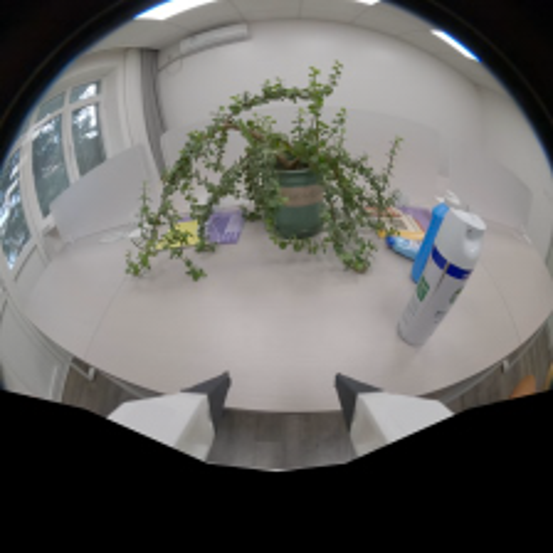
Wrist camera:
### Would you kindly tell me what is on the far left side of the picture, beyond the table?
Windows with white frames

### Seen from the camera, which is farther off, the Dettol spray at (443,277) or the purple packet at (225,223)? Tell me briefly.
The purple packet, it's more distant.

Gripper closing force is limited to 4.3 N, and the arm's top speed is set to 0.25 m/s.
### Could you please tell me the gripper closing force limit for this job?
The gripper closing force is limited to 4.3 N.

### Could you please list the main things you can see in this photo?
I can see a potted plant, a white spray can, some colourful flat items, a pale table, windows and the gripper's jaws.

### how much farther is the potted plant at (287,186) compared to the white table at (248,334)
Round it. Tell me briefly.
Approximately 8 cm.

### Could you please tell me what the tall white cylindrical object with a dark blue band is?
It looks like a spray can.

